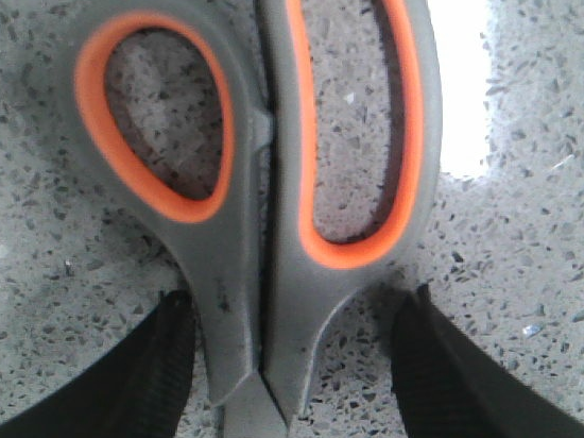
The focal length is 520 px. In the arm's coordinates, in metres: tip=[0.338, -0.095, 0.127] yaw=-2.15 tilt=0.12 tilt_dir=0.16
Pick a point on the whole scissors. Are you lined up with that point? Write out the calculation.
Whole scissors: at (259, 367)
Where the gripper would land: (295, 327)
Error right in the image ~ -0.008 m
Error up in the image ~ -0.011 m
Image right, in the arm's axes = (cos(yaw), sin(yaw)) = (cos(-2.15), sin(-2.15)) = (-0.547, -0.837)
Image up, in the arm's axes = (-sin(yaw), cos(yaw)) = (0.837, -0.547)
Move = error right * image right + error up * image up = -0.008 * (-0.547, -0.837) + (-0.011) * (0.837, -0.547) = (-0.005, 0.013) m
Target = tip + move = (0.338, -0.095) + (-0.005, 0.013) = (0.333, -0.082) m
Length of the move = sqrt((-0.005)**2 + 0.013**2) = 0.014 m
Lined up (within 0.02 m)? 0.014 < 0.02, so yes
